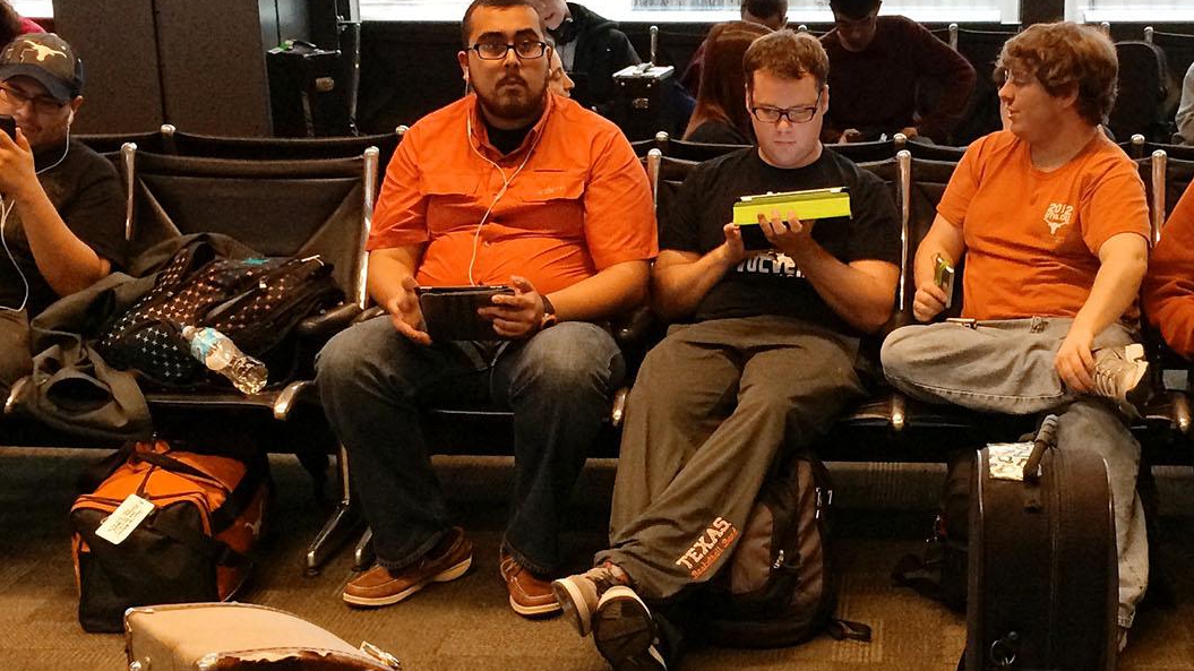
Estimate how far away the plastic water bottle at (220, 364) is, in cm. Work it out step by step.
Edges: (184, 328), (264, 388)
True size ≈ 21.1 cm
Apparent size = sqrt((264 - 184)^2 + (388 - 328)^2) = 100 px
Focal length ≈ 1770 px
Distance = focal length * true size / apparent size = 1770 * 21.1 / 100 = 373.5 cm
